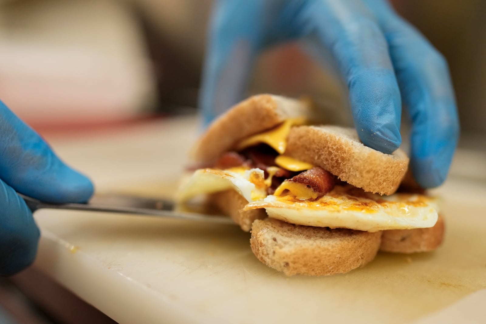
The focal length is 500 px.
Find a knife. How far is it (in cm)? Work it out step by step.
Position in the image: (130, 208)
Endpoints: (19, 194), (234, 223)
Size in the image = sqrt((234 - 19)^2 + (223 - 194)^2) = 217 px
True size: about 11.1 cm
Depth = focal length * true size / size in the image = 500 * 11.1 / 217 = 25.6 cm
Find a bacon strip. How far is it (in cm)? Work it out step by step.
Position in the image: (316, 179)
Endpoints: (293, 177), (334, 183)
Size in the image = sqrt((334 - 293)^2 + (183 - 177)^2) = 41 px
True size: about 1.8 cm
Depth = focal length * true size / size in the image = 500 * 1.8 / 41 = 22.0 cm
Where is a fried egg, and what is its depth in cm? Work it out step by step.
Position in the image: (320, 208)
Endpoints: (183, 184), (435, 219)
Size in the image = sqrt((435 - 183)^2 + (219 - 184)^2) = 254 px
True size: about 11.3 cm
Depth = focal length * true size / size in the image = 500 * 11.3 / 254 = 22.2 cm
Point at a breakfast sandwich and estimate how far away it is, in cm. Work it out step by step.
Position in the image: (309, 188)
Endpoints: (196, 143), (439, 240)
Size in the image = sqrt((439 - 196)^2 + (240 - 143)^2) = 262 px
True size: about 12.0 cm
Depth = focal length * true size / size in the image = 500 * 12.0 / 262 = 22.9 cm
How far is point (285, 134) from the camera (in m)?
0.250
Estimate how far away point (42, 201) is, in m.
0.244
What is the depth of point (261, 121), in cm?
25.2
